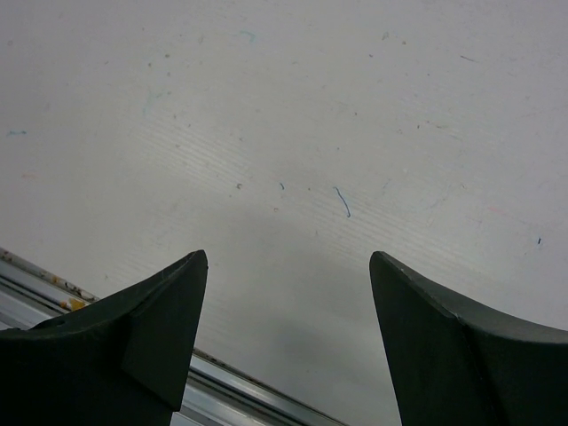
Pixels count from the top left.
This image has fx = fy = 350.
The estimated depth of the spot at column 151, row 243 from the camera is 25.1 centimeters.
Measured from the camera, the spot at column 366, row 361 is 22.9 centimeters away.
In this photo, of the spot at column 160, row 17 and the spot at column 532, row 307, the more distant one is the spot at column 160, row 17.
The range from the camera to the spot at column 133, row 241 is 25.2 centimeters.
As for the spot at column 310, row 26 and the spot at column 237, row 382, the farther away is the spot at column 310, row 26.
